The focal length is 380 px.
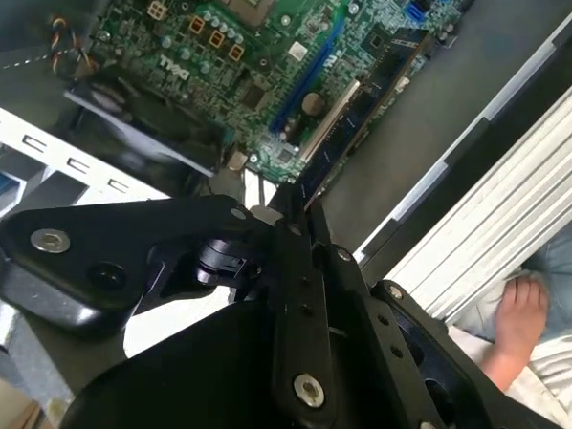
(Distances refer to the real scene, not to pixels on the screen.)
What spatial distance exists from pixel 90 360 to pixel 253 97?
307 millimetres

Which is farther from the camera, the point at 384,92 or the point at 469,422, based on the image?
the point at 384,92

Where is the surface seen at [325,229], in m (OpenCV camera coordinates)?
(0.014, 0.006, 0.138)

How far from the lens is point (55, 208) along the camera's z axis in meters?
0.08

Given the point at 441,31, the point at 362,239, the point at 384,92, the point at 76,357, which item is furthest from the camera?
the point at 441,31

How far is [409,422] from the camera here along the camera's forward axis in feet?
0.21

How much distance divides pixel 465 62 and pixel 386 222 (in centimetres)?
15.1

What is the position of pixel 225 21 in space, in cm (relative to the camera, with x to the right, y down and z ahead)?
(-5.0, -15.8, 31.0)

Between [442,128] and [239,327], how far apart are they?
0.25 m

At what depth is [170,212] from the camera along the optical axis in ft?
0.32

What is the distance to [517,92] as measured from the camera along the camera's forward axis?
0.671 feet

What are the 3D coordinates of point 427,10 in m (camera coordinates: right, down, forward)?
(0.117, -0.170, 0.315)

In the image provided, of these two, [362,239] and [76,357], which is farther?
[362,239]

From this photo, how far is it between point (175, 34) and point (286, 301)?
0.30 meters

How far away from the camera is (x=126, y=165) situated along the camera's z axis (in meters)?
0.21

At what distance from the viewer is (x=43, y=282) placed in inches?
2.49

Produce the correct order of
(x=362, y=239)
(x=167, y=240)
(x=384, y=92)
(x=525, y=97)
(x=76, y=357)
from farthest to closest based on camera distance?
(x=362, y=239), (x=525, y=97), (x=384, y=92), (x=167, y=240), (x=76, y=357)

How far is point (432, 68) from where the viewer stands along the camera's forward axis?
327 millimetres

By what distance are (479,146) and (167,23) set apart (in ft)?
0.83

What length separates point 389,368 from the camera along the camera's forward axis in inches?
2.88

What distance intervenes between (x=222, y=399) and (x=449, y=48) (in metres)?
0.34

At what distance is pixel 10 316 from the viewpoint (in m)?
0.07

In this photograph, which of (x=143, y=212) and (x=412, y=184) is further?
(x=412, y=184)
